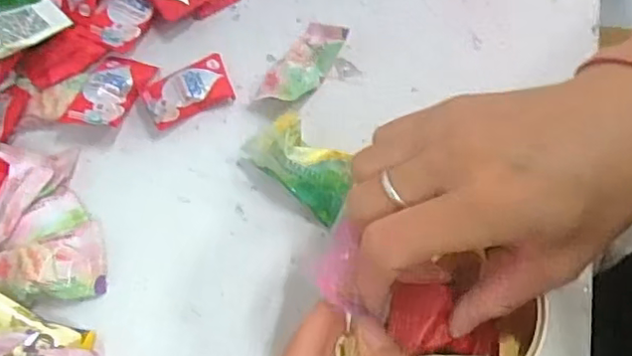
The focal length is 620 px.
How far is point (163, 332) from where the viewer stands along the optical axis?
1.042ft

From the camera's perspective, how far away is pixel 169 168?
1.156 ft

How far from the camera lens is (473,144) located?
0.754 feet

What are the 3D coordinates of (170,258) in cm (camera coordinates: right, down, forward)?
(-7.9, 4.3, 33.5)

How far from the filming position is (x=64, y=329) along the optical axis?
12.39 inches

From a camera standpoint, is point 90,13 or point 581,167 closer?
point 581,167

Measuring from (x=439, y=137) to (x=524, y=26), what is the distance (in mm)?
172

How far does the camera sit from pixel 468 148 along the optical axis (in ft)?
0.752

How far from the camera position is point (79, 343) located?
12.45 inches

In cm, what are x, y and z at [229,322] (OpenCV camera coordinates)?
(-4.5, 7.4, 31.8)

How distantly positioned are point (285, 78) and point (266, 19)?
61 millimetres

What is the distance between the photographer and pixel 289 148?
1.070 ft

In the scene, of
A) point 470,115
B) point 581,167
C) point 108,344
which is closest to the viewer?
point 581,167

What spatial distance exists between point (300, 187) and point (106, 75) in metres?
0.142

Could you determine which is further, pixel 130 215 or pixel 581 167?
pixel 130 215

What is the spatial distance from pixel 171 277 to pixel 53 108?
0.126m

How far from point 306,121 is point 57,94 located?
0.149 m

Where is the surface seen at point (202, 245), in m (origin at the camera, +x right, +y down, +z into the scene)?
(-0.062, 0.036, 0.336)

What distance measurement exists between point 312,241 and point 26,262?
14.8 centimetres

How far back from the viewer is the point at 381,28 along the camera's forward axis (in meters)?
0.386

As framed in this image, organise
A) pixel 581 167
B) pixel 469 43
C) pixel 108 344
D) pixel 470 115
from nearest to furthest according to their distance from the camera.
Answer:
pixel 581 167
pixel 470 115
pixel 108 344
pixel 469 43

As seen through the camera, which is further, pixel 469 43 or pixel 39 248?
pixel 469 43

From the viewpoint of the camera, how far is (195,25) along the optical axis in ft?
1.289
